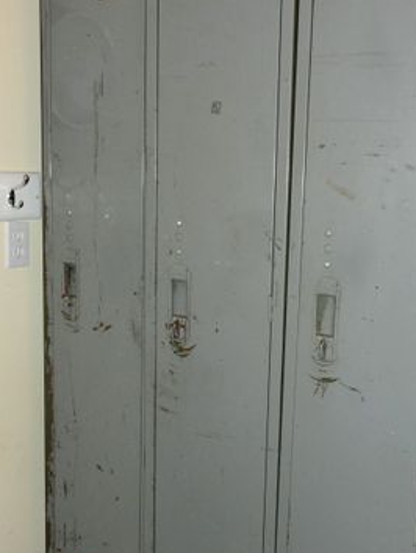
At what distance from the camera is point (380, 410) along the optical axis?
1412 millimetres

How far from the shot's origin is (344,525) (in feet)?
4.87

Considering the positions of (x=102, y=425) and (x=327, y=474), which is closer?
(x=327, y=474)

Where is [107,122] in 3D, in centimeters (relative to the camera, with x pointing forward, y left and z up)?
(168, 26, 39)

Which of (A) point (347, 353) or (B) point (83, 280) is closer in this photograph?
(A) point (347, 353)

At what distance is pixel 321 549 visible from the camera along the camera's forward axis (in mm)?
1517

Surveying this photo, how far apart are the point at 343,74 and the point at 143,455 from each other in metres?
1.08

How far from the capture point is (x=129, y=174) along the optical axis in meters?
1.66

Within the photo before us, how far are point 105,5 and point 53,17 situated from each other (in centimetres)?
17

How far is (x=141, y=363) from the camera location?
1.71 m

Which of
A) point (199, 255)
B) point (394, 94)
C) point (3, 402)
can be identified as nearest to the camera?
point (394, 94)

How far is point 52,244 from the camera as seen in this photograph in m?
1.83

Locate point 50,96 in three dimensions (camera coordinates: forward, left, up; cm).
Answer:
(177, 42, 48)

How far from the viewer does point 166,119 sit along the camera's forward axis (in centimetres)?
158

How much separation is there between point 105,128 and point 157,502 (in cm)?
98

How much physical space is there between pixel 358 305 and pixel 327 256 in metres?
0.13

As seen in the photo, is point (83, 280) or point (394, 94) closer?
point (394, 94)

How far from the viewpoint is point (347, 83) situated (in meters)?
1.36

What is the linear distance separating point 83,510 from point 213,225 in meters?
0.91

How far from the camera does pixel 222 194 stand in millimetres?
1527

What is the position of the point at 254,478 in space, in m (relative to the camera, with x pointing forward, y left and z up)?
(1.58, -0.11, -0.49)

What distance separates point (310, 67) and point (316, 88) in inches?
1.9

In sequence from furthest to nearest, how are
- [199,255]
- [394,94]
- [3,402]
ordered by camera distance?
[3,402], [199,255], [394,94]
